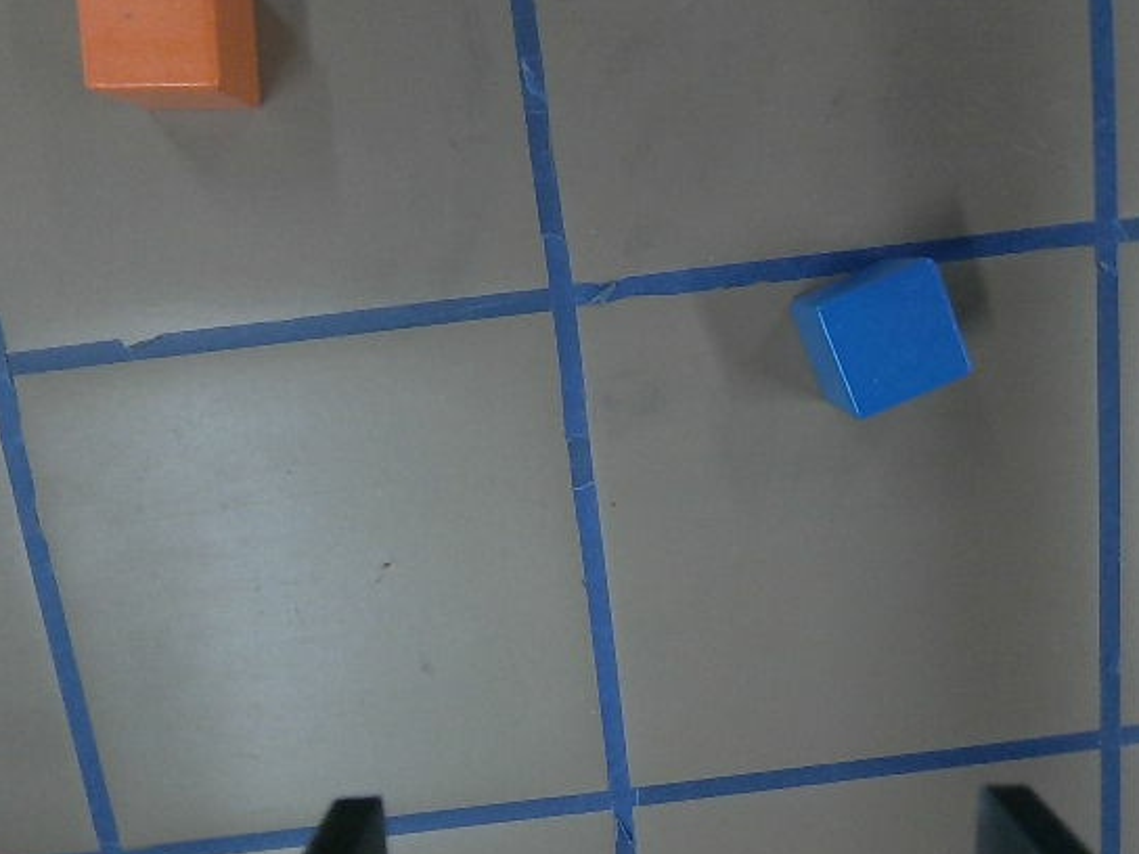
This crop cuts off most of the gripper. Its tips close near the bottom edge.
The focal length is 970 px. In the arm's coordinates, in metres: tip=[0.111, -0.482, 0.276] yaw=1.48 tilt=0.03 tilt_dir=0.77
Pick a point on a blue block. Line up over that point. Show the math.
Blue block: pixel (880, 331)
Going straight down, the gripper lands at: (615, 508)
Offset right in the picture ~ 0.102 m
Offset up in the picture ~ 0.077 m
Picture right, in the arm's axes = (cos(yaw), sin(yaw)) = (cos(1.48), sin(1.48)) = (0.091, 0.996)
Picture up, in the arm's axes = (-sin(yaw), cos(yaw)) = (-0.996, 0.091)
Move = offset right * picture right + offset up * picture up = 0.102 * (0.091, 0.996) + 0.077 * (-0.996, 0.091) = (-0.067, 0.109) m
Goal = tip + move = (0.111, -0.482) + (-0.067, 0.109) = (0.044, -0.373) m
Distance to move = sqrt((-0.067)**2 + 0.109**2) = 0.128 m
Lined up before moving (within 0.02 m)? 0.128 >= 0.02, so no
